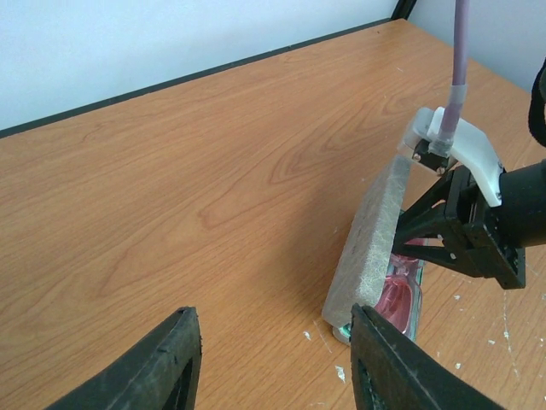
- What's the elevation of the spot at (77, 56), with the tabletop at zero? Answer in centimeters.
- ~4.4 cm
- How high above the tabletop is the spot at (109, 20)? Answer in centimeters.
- ~7.6 cm
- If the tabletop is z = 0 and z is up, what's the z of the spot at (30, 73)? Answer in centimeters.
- ~3.6 cm
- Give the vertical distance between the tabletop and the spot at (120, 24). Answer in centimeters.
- ~7.0 cm
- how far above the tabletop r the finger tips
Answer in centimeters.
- ~18.1 cm
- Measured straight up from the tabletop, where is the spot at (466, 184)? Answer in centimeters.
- ~11.7 cm
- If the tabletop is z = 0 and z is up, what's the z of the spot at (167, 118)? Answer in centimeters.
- ~0.0 cm
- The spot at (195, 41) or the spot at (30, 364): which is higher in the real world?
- the spot at (195, 41)
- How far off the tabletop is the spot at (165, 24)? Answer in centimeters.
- ~6.0 cm
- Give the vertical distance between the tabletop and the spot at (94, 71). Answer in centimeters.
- ~2.1 cm
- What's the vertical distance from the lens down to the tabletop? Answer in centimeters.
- ~27.5 cm
